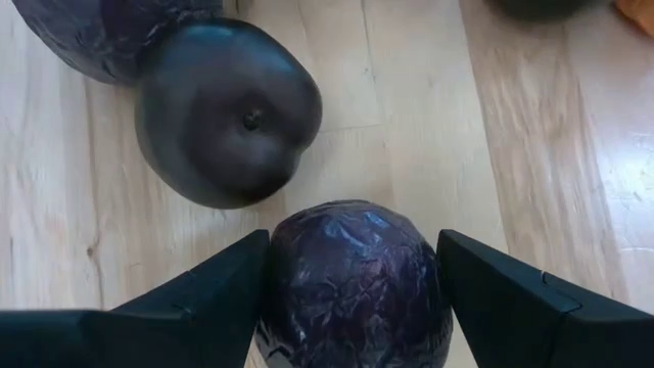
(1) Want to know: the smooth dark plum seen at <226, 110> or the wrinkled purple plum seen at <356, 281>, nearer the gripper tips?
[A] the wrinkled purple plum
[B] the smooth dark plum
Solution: [A] the wrinkled purple plum
